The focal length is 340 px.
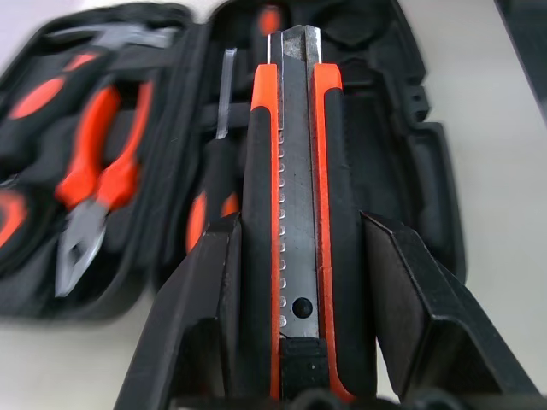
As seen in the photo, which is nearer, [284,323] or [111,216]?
[284,323]

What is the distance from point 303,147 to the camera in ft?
0.314

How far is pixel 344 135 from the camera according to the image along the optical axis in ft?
0.314

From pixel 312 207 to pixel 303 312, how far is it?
2.6cm

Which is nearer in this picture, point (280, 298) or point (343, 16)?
point (280, 298)

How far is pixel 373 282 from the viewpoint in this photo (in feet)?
0.257

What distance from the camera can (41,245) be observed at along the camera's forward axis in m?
0.163

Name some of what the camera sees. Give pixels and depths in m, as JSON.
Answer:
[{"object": "orange-and-black utility knife", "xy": [295, 214], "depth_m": 0.088}]

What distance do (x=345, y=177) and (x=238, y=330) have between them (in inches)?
1.84

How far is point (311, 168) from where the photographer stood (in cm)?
9.2

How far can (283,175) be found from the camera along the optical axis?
0.093m

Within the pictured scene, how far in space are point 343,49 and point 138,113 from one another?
0.138 meters

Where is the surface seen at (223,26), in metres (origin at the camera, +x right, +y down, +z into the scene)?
(-0.036, -0.130, 0.243)

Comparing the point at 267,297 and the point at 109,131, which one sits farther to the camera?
the point at 109,131

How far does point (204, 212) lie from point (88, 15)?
208mm

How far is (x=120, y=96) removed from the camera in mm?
215

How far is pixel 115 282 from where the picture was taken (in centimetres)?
14.9

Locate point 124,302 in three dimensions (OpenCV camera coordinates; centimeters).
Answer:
(-6.6, 4.3, 14.9)
